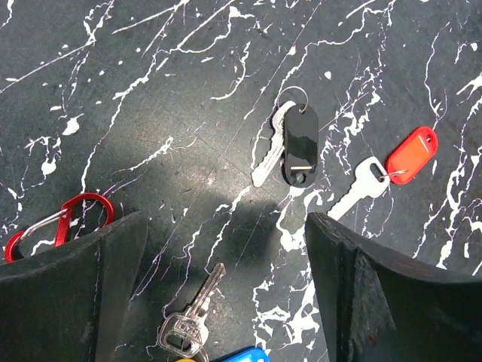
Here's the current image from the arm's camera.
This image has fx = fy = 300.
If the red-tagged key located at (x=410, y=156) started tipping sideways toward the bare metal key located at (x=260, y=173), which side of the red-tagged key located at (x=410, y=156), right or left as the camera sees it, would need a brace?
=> Left
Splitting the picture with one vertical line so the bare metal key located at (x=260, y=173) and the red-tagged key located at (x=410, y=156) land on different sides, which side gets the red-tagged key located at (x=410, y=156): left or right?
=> Right
